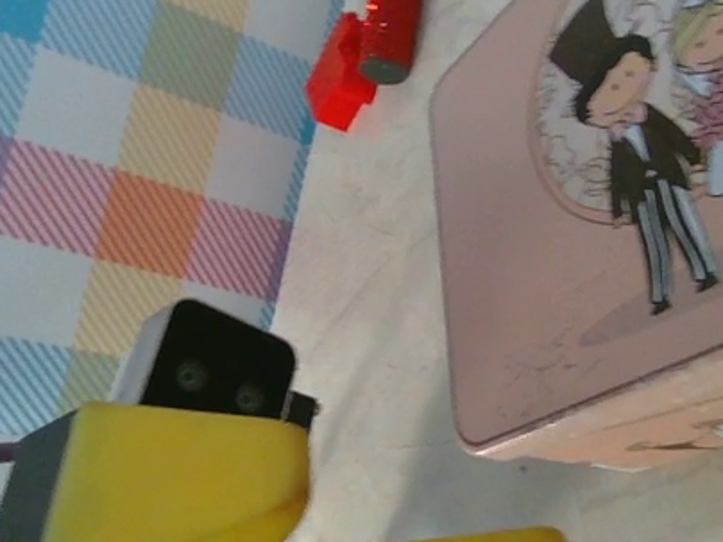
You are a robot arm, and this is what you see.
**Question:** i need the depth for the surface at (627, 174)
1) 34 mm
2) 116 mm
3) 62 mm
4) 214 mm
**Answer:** 4

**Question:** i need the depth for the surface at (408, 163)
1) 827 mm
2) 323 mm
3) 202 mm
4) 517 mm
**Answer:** 4

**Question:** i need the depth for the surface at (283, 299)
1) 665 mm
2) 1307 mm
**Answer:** 1

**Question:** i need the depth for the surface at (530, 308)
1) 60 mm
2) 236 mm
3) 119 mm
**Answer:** 2

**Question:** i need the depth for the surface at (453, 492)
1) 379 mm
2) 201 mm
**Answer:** 1

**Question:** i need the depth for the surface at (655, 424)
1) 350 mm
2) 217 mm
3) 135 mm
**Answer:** 2

